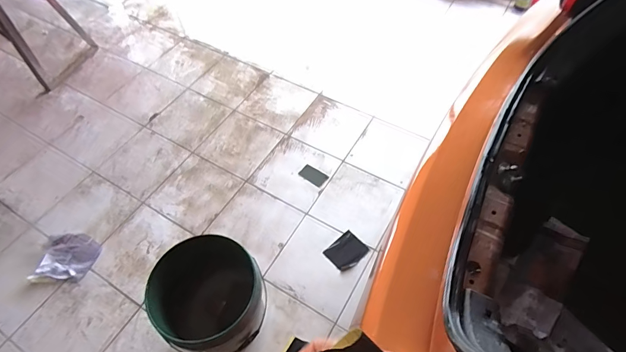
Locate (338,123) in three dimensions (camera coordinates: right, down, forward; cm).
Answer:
(11.7, -24.2, 170.1)

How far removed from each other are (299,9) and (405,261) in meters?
2.025

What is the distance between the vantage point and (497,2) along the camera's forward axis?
2144 mm

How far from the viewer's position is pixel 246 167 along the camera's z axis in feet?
5.182

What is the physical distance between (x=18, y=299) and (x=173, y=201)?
603 millimetres

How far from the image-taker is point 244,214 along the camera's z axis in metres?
1.452

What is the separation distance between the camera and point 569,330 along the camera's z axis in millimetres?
684

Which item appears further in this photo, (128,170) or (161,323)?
(128,170)

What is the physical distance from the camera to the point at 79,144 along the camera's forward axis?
5.478 feet

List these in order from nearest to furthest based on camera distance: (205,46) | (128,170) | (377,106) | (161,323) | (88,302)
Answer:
(161,323), (88,302), (128,170), (377,106), (205,46)

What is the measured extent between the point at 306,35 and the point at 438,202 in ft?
5.660

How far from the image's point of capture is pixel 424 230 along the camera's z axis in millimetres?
661

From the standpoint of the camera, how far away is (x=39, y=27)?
7.145ft

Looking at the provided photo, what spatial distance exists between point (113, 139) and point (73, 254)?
562mm

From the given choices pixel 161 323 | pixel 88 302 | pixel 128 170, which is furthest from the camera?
pixel 128 170

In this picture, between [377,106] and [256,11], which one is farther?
[256,11]

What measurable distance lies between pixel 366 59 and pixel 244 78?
0.690 meters

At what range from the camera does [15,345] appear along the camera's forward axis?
1.202m

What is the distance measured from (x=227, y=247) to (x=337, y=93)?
1035mm

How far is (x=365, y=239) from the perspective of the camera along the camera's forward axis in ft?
4.541

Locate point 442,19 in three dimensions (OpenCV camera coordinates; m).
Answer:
(0.779, -0.936, 2.195)

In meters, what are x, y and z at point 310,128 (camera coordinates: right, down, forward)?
(-0.012, -0.219, 1.693)
